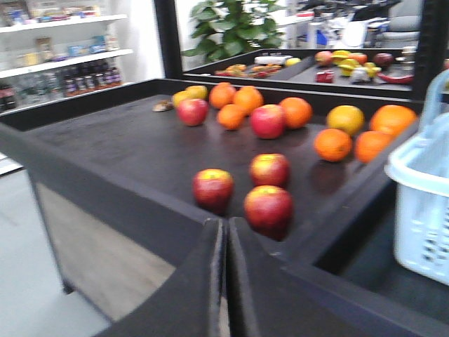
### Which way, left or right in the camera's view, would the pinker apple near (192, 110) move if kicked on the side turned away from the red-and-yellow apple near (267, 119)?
right

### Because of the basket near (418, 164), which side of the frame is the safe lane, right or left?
left

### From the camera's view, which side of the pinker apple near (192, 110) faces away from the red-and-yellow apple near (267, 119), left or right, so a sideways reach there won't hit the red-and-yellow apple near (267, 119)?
left

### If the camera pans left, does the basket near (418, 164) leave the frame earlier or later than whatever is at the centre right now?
earlier

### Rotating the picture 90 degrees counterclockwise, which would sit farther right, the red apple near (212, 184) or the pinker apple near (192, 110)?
the red apple

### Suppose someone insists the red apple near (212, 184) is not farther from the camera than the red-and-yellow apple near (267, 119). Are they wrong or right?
right

